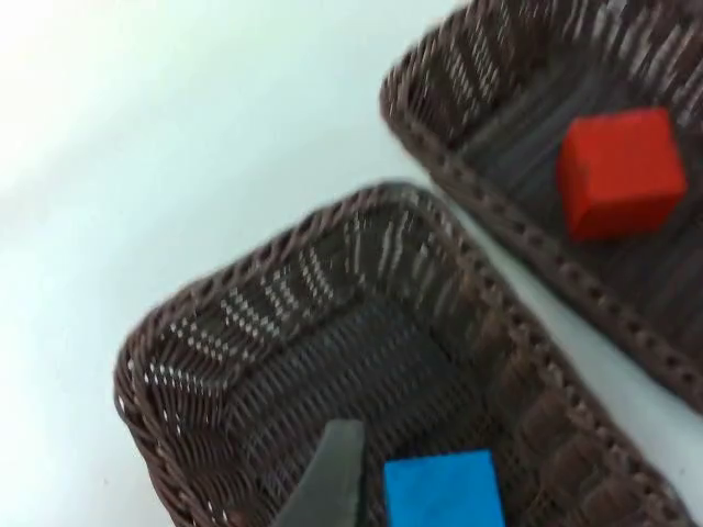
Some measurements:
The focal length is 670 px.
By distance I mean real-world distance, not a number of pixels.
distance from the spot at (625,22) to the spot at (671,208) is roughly 134 mm
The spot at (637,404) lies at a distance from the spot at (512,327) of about 101 mm.
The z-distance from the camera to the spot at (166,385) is 338 mm.
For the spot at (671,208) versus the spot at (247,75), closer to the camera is the spot at (671,208).
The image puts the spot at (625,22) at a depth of 418 mm.
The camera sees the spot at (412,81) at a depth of 367 mm.
